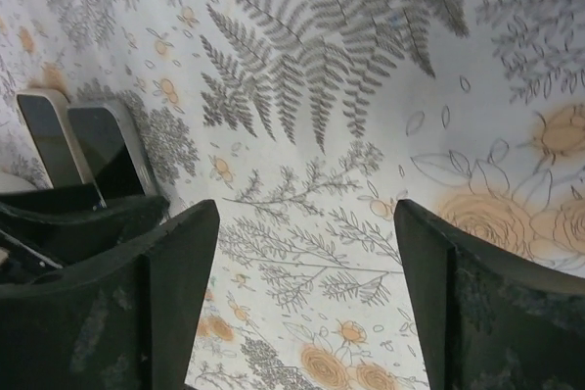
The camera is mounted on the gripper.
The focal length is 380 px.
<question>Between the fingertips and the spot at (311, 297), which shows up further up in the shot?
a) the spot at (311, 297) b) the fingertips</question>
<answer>b) the fingertips</answer>
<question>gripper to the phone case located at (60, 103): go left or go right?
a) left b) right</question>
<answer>a) left</answer>
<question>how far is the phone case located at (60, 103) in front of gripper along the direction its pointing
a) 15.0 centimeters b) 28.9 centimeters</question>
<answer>a) 15.0 centimeters</answer>
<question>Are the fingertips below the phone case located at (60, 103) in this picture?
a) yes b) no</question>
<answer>a) yes</answer>
